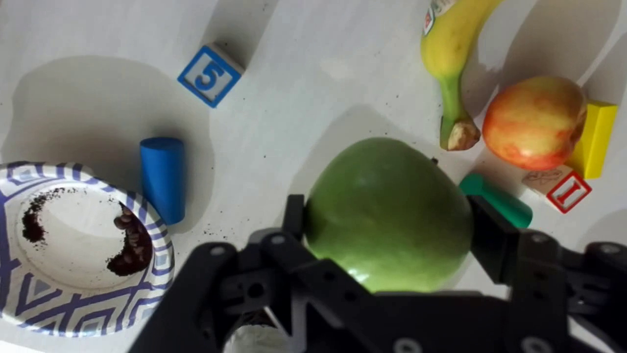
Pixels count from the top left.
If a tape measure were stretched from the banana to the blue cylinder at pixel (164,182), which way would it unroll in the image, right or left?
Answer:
left
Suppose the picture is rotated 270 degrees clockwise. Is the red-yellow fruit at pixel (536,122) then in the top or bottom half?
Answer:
top
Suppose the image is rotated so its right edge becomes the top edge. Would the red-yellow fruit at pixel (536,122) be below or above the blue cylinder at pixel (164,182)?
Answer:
above
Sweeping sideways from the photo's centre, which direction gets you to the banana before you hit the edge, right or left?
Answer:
right
